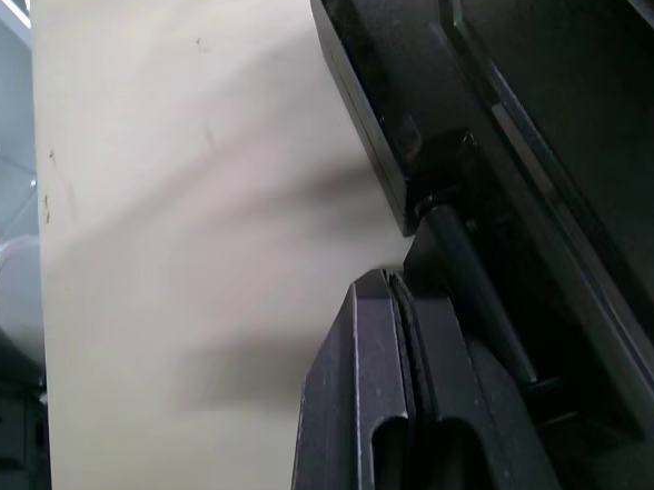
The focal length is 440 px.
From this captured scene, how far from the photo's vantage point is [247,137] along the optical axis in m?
0.119

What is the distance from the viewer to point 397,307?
7.5 cm

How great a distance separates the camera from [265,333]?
9.8 centimetres

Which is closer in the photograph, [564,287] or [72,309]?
[564,287]

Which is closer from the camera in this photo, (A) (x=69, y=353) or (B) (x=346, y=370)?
(B) (x=346, y=370)

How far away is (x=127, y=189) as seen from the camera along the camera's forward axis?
0.119 metres

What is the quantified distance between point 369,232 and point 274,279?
0.081ft

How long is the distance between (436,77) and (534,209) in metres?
0.031

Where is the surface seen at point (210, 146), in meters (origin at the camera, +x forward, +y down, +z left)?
(0.120, -0.027, 0.032)

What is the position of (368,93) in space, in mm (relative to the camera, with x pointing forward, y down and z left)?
(85, -29, -8)

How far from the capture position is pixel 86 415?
0.094 meters

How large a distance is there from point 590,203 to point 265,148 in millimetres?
78

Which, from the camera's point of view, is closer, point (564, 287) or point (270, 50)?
point (564, 287)

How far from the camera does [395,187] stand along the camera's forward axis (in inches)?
3.57

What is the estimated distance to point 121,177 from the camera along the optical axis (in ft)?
0.395

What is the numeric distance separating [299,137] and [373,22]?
37 mm

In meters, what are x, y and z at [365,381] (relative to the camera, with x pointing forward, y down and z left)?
(0.061, 0.019, -0.005)

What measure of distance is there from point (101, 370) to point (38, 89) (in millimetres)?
98

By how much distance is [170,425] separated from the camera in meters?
0.092

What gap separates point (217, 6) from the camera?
14.2 centimetres
